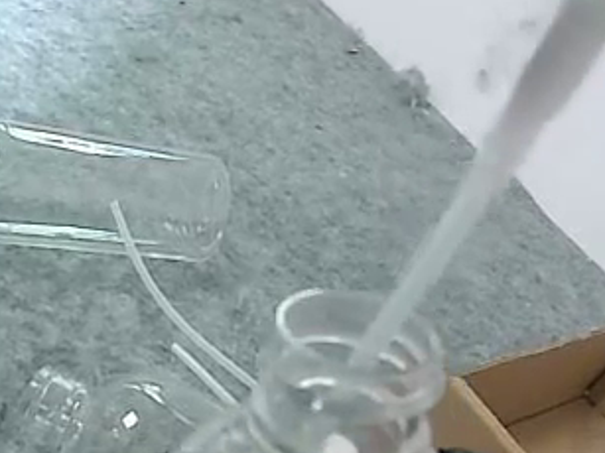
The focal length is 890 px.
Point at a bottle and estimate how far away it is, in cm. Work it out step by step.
Pixel: (16, 182)
Edge pixels: (54, 247), (67, 133)
Size in pixels = √((67 - 54)² + (247 - 133)²) = 115 px
Real size ≈ 4.2 cm
Distance from the camera = focal length · real size / size in pixels = 890 · 4.2 / 115 = 32.5 cm
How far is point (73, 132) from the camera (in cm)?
37.9
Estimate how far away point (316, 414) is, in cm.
11.4
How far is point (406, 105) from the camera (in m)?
0.575
